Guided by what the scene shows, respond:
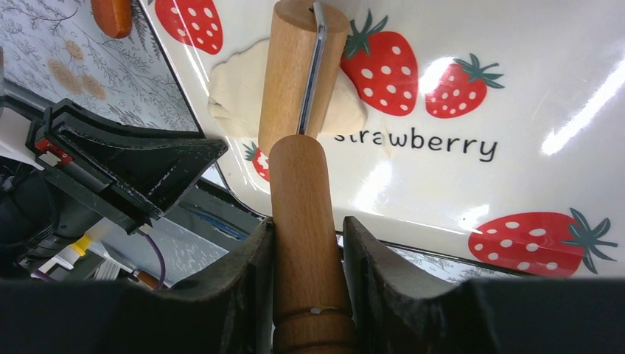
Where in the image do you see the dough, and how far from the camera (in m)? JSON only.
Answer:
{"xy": [234, 85], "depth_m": 0.236}

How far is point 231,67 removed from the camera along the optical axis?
227mm

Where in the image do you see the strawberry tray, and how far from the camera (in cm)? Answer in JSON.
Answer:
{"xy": [457, 192], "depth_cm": 22.4}

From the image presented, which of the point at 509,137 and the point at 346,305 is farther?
the point at 509,137

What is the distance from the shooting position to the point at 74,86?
327 millimetres

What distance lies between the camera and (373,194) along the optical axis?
0.261 m

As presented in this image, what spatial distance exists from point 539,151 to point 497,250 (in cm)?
10.0

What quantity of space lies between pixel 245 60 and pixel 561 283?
0.218m

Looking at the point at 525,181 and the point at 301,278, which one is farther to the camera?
the point at 525,181

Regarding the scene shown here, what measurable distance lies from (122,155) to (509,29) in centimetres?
25.7

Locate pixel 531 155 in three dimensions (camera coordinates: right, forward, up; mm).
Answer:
(125, 183, 15)

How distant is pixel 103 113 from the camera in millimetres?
342

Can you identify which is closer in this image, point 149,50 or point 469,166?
point 469,166

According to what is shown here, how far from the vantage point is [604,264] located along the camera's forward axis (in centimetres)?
21.7

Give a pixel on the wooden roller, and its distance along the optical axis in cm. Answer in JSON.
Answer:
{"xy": [294, 74], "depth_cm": 15.8}

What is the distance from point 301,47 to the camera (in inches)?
5.87

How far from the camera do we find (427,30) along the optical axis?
6.28 inches

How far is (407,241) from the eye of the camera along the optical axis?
28.6 centimetres

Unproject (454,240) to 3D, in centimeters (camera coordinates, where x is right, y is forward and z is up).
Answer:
(11.4, 26.1, -4.9)

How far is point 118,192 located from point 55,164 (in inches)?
1.69
